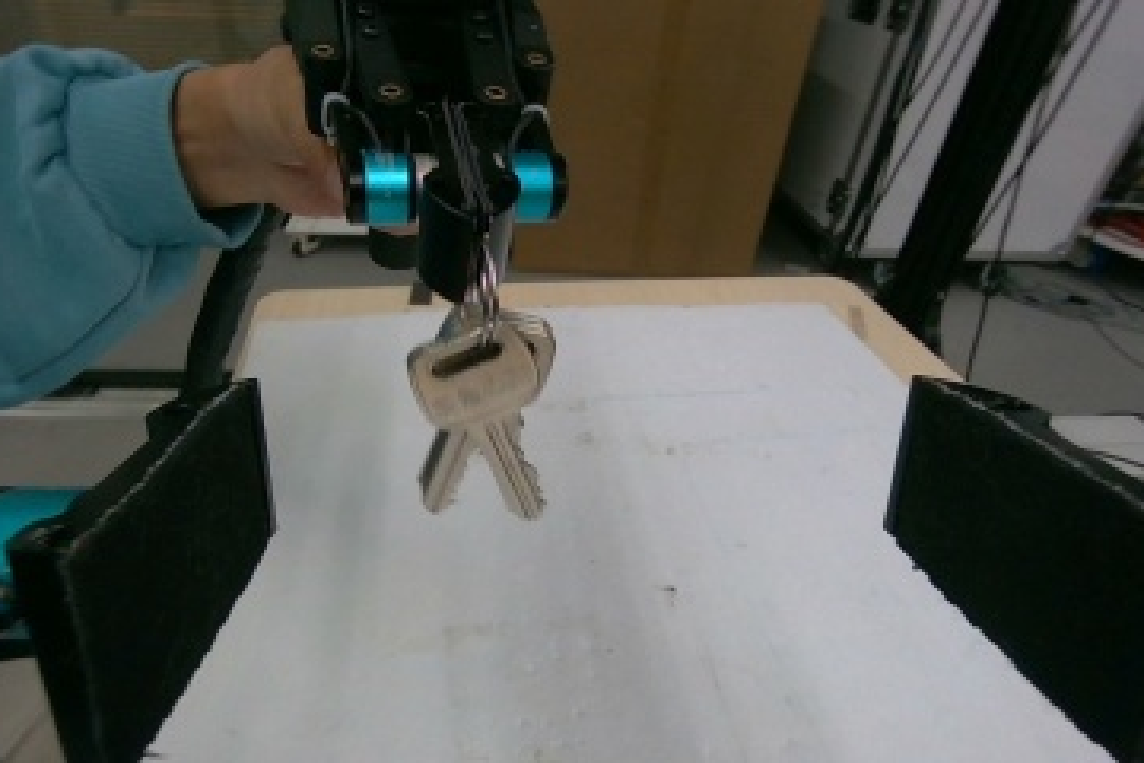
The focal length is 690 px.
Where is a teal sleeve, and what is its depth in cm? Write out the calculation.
Pixel: (20, 233)
Edge pixels: (44, 49), (44, 392)
Apparent size = 392 - 49 = 343 px
Real size ≈ 14.3 cm
Distance = focal length · real size / apparent size = 690 · 14.3 / 343 = 28.8 cm
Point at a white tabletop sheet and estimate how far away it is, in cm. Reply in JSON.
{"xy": [703, 621], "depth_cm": 34.7}
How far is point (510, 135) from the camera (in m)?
0.176
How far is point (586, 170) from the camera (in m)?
1.934
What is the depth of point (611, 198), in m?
1.978
